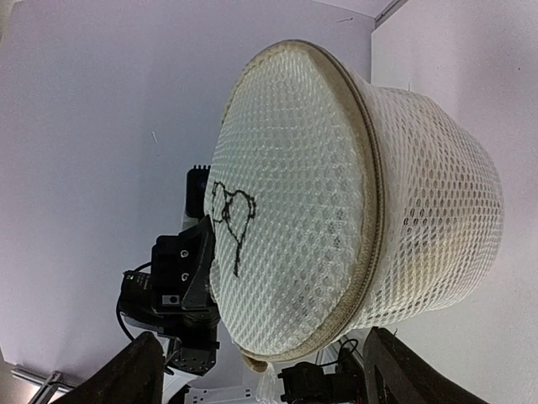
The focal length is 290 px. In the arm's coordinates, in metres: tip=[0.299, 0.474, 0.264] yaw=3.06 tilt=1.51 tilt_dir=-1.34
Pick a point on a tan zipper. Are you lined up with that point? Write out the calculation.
Tan zipper: at (370, 168)
Going straight down, the gripper lands: right of the picture
Gap right in the picture ~ 0.061 m (measured in the arm's xy plane; from this camera angle, the point appears left of the landing spot)
Gap up in the picture ~ 0.028 m
Picture right, in the arm's axes = (cos(yaw), sin(yaw)) = (cos(3.06), sin(3.06)) = (-0.997, 0.082)
Picture up, in the arm's axes = (-sin(yaw), cos(yaw)) = (-0.082, -0.997)
Move = gap right * picture right + gap up * picture up = 0.061 * (-0.997, 0.082) + 0.028 * (-0.082, -0.997) = (-0.063, -0.023) m
Goal = tip + move = (0.299, 0.474) + (-0.063, -0.023) = (0.236, 0.451) m
Distance to move = sqrt((-0.063)**2 + (-0.023)**2) = 0.067 m
Lined up (within 0.02 m)? 0.067 >= 0.02, so no
